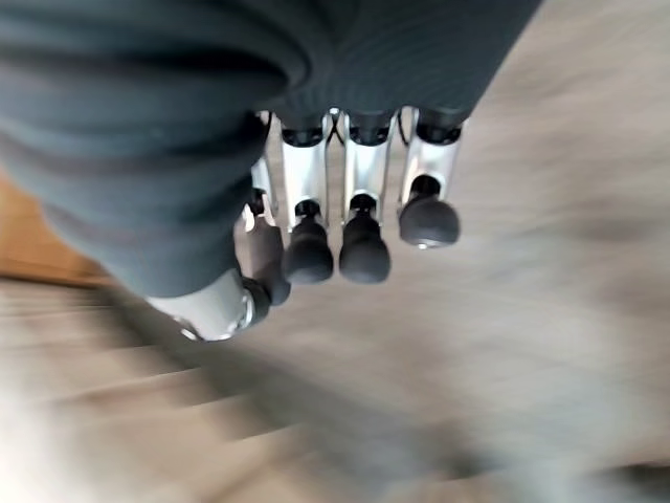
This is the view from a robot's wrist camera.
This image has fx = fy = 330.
The depth of the spot at (x=249, y=86) is 2.4 inches.
The distance from the camera to the spot at (x=662, y=174) comes out to 17.0 inches.
In this image, the depth of the spot at (x=616, y=220) is roughly 17.7 inches.
